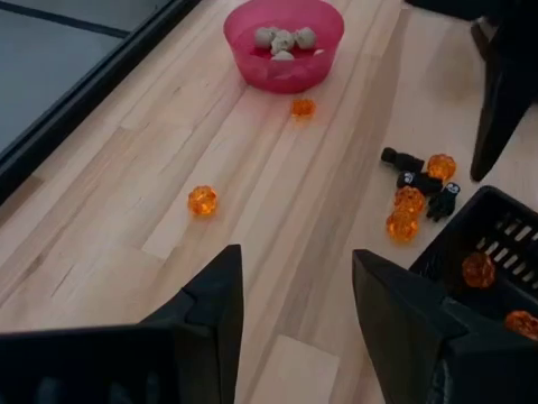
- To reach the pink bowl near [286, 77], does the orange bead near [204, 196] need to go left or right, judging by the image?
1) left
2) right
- 2
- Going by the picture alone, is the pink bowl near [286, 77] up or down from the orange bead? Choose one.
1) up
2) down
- 1
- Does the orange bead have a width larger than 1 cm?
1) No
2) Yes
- 2
